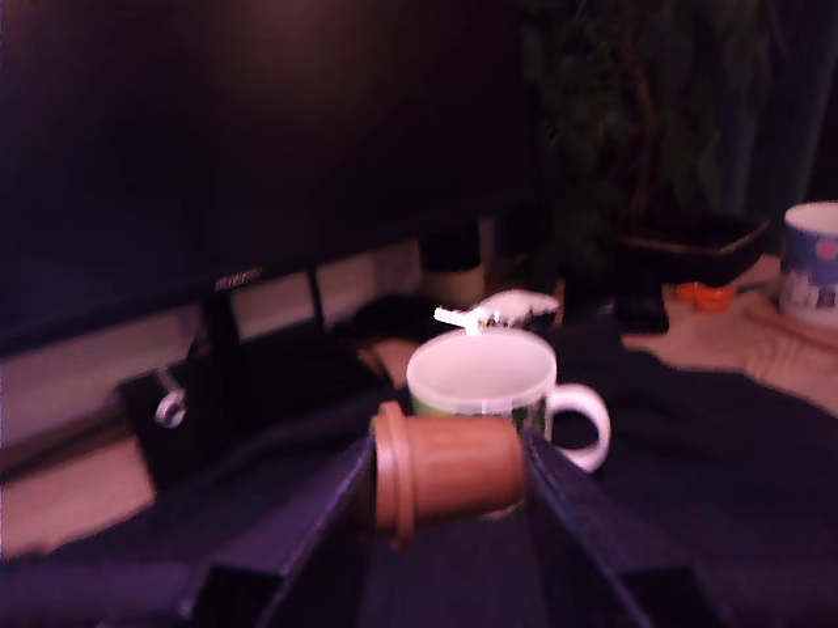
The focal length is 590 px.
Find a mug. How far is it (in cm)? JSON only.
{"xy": [495, 372], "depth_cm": 36.2}
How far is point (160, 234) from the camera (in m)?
0.366
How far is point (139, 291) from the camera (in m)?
0.369
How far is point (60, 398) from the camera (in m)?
0.480
